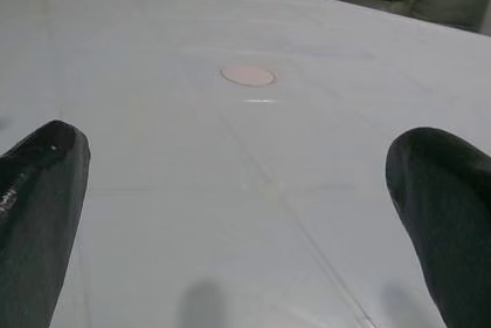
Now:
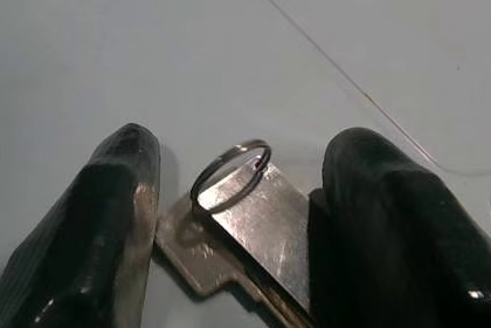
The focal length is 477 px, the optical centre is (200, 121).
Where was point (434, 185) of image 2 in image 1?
on the gripper
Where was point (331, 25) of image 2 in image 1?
[93, 131]
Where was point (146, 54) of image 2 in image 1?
out of view
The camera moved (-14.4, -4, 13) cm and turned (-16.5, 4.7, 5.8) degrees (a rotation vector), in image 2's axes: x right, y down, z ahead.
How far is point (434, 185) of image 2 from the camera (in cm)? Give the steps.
In image 1: it moves with the camera, so can't triangulate
Depth ≈ 7.1 cm
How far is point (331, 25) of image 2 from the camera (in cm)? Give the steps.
In image 1: (93, 131)
Lens distortion: small
Without the rotation = (93, 131) rotated by (16.5, -4.7, -5.8) degrees = (41, 3)
Shift in x = 41 − 331 = -290 px
Pixels from centre = 41 − 200 = -159 px
Depth = (focal length × move right − pixels from centre × move ahead) / shift = (477 × (-14.4) − (-159) × 13) / (-290) = (-6868.8 − (-2067)) / (-290) = -4801.8 / (-290) = 16.6 cm
